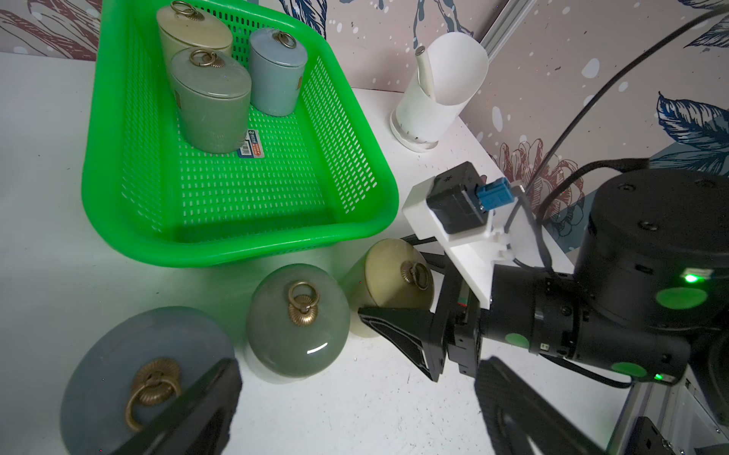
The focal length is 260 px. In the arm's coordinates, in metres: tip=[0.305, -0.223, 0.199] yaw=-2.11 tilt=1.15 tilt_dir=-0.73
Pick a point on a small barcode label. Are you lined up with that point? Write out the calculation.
Small barcode label: at (250, 146)
Where the gripper would land if lowered vertically: (278, 402)
Gap right in the image: about -0.095 m
Gap up in the image: about 0.281 m
Image right, in the arm's axes = (cos(yaw), sin(yaw)) = (cos(-2.11), sin(-2.11)) = (-0.513, -0.858)
Image up, in the arm's axes = (-sin(yaw), cos(yaw)) = (0.858, -0.513)
Move = gap right * image right + gap up * image up = -0.095 * (-0.513, -0.858) + 0.281 * (0.858, -0.513) = (0.290, -0.063) m
Goal = tip + move = (0.305, -0.223) + (0.290, -0.063) = (0.595, -0.286) m
Length of the move = sqrt(0.290^2 + (-0.063)^2) = 0.297 m
Lined up (within 0.02 m)? 0.297 >= 0.02, so no
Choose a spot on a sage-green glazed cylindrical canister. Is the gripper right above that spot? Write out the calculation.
Sage-green glazed cylindrical canister: at (299, 338)
Where the gripper would land if lowered vertically: (278, 402)
Gap right in the image: about -0.006 m (as if seen from straight overhead; perspective puts the point's pixel right of the landing spot)
Gap up in the image: about 0.030 m
Image right, in the arm's axes = (cos(yaw), sin(yaw)) = (cos(-2.11), sin(-2.11)) = (-0.513, -0.858)
Image up, in the arm's axes = (-sin(yaw), cos(yaw)) = (0.858, -0.513)
Move = gap right * image right + gap up * image up = -0.006 * (-0.513, -0.858) + 0.030 * (0.858, -0.513) = (0.029, -0.010) m
Goal = tip + move = (0.305, -0.223) + (0.029, -0.010) = (0.334, -0.233) m
Length of the move = sqrt(0.029^2 + (-0.010)^2) = 0.031 m
Lined up (within 0.02 m)? 0.031 >= 0.02, so no
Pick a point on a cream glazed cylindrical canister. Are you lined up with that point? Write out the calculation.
Cream glazed cylindrical canister: at (395, 275)
Where the gripper would land if lowered vertically: (278, 402)
Gap right in the image: about 0.074 m
Gap up in the image: about 0.090 m
Image right, in the arm's axes = (cos(yaw), sin(yaw)) = (cos(-2.11), sin(-2.11)) = (-0.513, -0.858)
Image up, in the arm's axes = (-sin(yaw), cos(yaw)) = (0.858, -0.513)
Move = gap right * image right + gap up * image up = 0.074 * (-0.513, -0.858) + 0.090 * (0.858, -0.513) = (0.039, -0.110) m
Goal = tip + move = (0.305, -0.223) + (0.039, -0.110) = (0.344, -0.333) m
Length of the move = sqrt(0.039^2 + (-0.110)^2) = 0.117 m
Lined up (within 0.02 m)? 0.117 >= 0.02, so no
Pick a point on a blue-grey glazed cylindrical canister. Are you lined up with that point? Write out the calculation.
Blue-grey glazed cylindrical canister: at (118, 354)
Where the gripper would land if lowered vertically: (278, 402)
Gap right in the image: about -0.105 m
Gap up in the image: about 0.013 m
Image right, in the arm's axes = (cos(yaw), sin(yaw)) = (cos(-2.11), sin(-2.11)) = (-0.513, -0.858)
Image up, in the arm's axes = (-sin(yaw), cos(yaw)) = (0.858, -0.513)
Move = gap right * image right + gap up * image up = -0.105 * (-0.513, -0.858) + 0.013 * (0.858, -0.513) = (0.065, 0.083) m
Goal = tip + move = (0.305, -0.223) + (0.065, 0.083) = (0.370, -0.140) m
Length of the move = sqrt(0.065^2 + 0.083^2) = 0.105 m
Lined up (within 0.02 m)? 0.105 >= 0.02, so no
